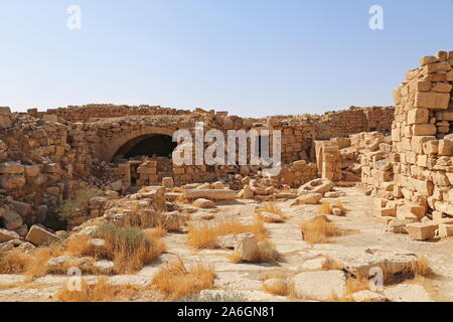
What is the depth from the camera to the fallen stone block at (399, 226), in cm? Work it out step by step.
Edges: (388, 223), (410, 223)
Physical size across the line of sight ≈ 36.5 cm
Size in the image = 410 − 388 = 22 px
Focal length ≈ 370 px
Depth = focal length × physical size / size in the image = 370 × 36.5 / 22 = 613.9 cm
